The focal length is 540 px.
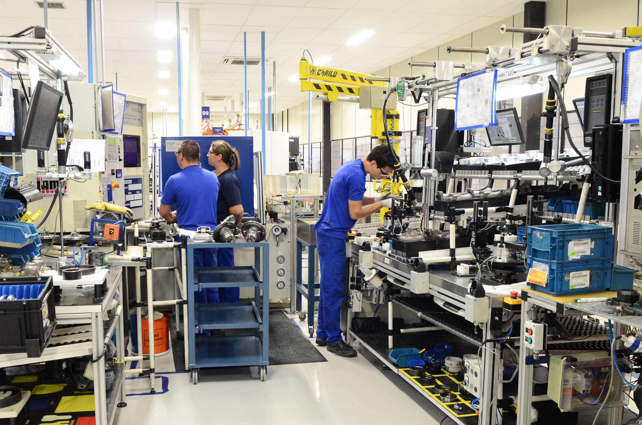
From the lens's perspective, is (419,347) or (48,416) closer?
(48,416)

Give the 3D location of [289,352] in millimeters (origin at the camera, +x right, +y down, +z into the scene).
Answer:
(-254, 1123, 4295)

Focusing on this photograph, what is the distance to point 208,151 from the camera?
527 centimetres

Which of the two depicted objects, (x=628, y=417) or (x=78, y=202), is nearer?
(x=628, y=417)

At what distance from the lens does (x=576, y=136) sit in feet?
20.5

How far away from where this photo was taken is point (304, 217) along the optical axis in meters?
5.59

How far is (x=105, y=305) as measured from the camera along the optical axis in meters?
2.50

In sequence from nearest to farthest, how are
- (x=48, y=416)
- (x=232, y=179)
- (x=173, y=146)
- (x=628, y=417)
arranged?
(x=48, y=416) < (x=628, y=417) < (x=232, y=179) < (x=173, y=146)

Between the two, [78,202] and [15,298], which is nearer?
[15,298]

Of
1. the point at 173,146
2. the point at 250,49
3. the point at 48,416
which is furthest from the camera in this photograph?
the point at 250,49

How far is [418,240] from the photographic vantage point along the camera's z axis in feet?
11.3

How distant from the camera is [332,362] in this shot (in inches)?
161

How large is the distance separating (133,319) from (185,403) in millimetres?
1118

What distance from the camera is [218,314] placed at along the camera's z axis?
394 cm

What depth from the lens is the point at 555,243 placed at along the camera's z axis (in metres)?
2.41

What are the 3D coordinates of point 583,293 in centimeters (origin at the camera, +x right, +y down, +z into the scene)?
(116, 36, 245)

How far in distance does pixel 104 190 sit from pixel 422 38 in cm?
589

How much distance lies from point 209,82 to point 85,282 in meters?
10.7

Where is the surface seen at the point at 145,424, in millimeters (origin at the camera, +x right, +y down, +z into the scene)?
(-1012, 1224, 3012)

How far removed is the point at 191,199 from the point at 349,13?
3966 mm

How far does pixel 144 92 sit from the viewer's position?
14.1 metres

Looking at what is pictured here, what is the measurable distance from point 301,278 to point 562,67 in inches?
151

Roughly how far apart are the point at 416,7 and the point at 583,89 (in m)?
2.18
